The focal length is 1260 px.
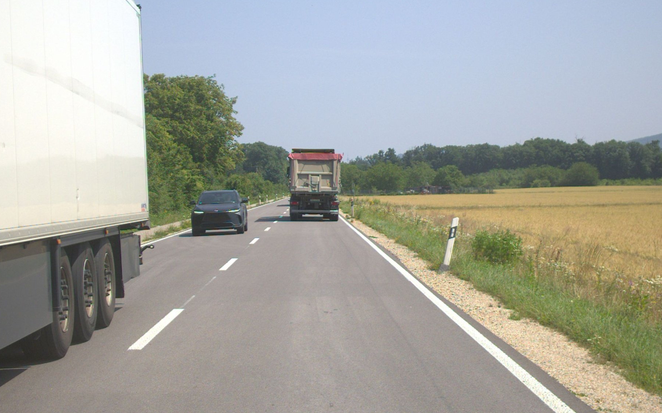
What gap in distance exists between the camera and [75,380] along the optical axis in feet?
33.5

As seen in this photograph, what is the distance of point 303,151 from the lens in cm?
6195

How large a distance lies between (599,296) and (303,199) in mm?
44618

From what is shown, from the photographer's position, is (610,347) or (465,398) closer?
(465,398)

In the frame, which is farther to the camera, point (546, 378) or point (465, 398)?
point (546, 378)

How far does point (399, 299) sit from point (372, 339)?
15.3 ft

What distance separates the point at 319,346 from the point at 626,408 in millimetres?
4012

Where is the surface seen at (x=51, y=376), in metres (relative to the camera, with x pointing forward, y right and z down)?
(10.51, -2.34, 1.41)

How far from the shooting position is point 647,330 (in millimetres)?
12199

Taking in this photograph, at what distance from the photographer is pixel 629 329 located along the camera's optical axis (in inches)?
517

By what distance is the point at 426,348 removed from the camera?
12.0m

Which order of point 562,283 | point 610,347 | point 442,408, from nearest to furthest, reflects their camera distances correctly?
1. point 442,408
2. point 610,347
3. point 562,283

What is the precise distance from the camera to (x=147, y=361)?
437 inches

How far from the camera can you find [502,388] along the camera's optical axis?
9727 millimetres

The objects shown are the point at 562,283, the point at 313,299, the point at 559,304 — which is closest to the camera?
the point at 559,304

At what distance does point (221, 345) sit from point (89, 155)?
88.4 inches

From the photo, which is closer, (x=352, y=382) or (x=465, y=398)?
(x=465, y=398)

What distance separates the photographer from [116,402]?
904cm

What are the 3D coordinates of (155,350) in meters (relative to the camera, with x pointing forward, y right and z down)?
(11.91, -1.67, 1.36)

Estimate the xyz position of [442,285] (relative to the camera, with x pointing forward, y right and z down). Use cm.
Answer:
(2068, 184, 130)

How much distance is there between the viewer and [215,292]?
60.9 feet

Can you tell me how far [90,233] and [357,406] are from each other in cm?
396

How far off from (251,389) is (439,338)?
3.83 metres
